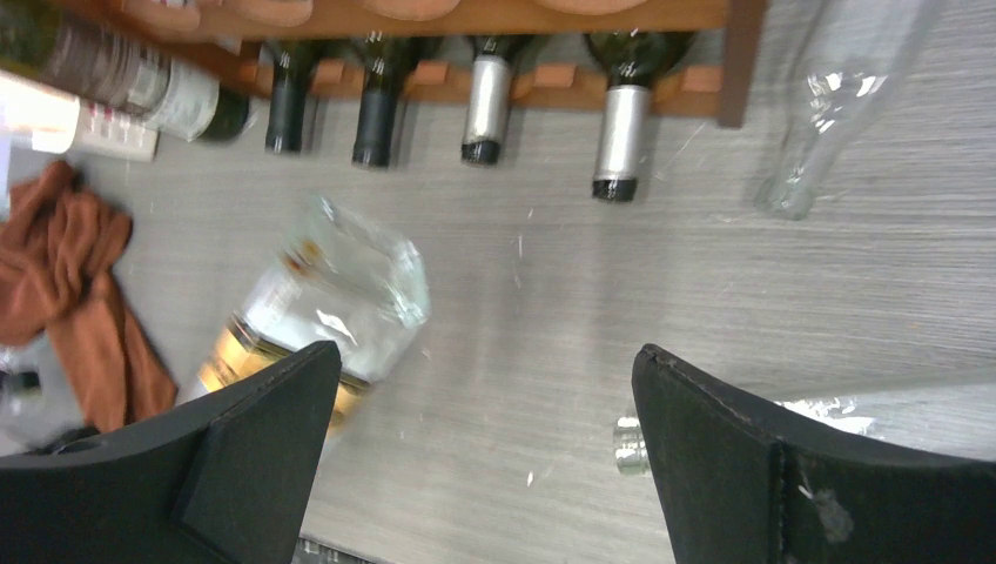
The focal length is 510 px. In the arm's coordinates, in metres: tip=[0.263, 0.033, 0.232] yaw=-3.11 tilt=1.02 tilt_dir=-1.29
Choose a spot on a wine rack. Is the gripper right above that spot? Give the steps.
Wine rack: pixel (704, 91)
Where the gripper would land: (606, 341)
Offset right in the picture ≈ 0.069 m
Offset up in the picture ≈ 0.148 m
Picture right, in the arm's axes = (cos(yaw), sin(yaw)) = (cos(-3.11), sin(-3.11)) = (-1.000, -0.032)
Picture up, in the arm's axes = (-sin(yaw), cos(yaw)) = (0.032, -1.000)
Move = offset right × picture right + offset up × picture up = 0.069 × (-1.000, -0.032) + 0.148 × (0.032, -1.000) = (-0.064, -0.150) m
Goal = tip + move = (0.263, 0.033) + (-0.064, -0.150) = (0.199, -0.117) m
Distance to move = √((-0.064)² + (-0.150)²) = 0.163 m
Lined up (within 0.02 m)? 0.163 ≥ 0.02, so no
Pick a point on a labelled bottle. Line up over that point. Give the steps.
Labelled bottle: pixel (298, 55)
Where the gripper would land: (606, 341)
Offset right in the picture ≈ -0.237 m
Offset up in the picture ≈ 0.236 m
Picture right, in the arm's axes = (cos(yaw), sin(yaw)) = (cos(-3.11), sin(-3.11)) = (-1.000, -0.032)
Picture up, in the arm's axes = (-sin(yaw), cos(yaw)) = (0.032, -1.000)
Move = offset right × picture right + offset up × picture up = -0.237 × (-1.000, -0.032) + 0.236 × (0.032, -1.000) = (0.245, -0.228) m
Goal = tip + move = (0.263, 0.033) + (0.245, -0.228) = (0.508, -0.195) m
Distance to move = √(0.245² + (-0.228)²) = 0.335 m
Lined up already (within 0.02 m)? 0.335 ≥ 0.02, so no
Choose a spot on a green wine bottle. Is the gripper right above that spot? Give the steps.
Green wine bottle: pixel (60, 49)
Where the gripper would land: (606, 341)
Offset right in the picture ≈ -0.346 m
Offset up in the picture ≈ 0.205 m
Picture right, in the arm's axes = (cos(yaw), sin(yaw)) = (cos(-3.11), sin(-3.11)) = (-1.000, -0.032)
Picture up, in the arm's axes = (-sin(yaw), cos(yaw)) = (0.032, -1.000)
Move = offset right × picture right + offset up × picture up = -0.346 × (-1.000, -0.032) + 0.205 × (0.032, -1.000) = (0.353, -0.194) m
Goal = tip + move = (0.263, 0.033) + (0.353, -0.194) = (0.616, -0.161) m
Distance to move = √(0.353² + (-0.194)²) = 0.403 m
Lined up (within 0.02 m)? 0.403 ≥ 0.02, so no
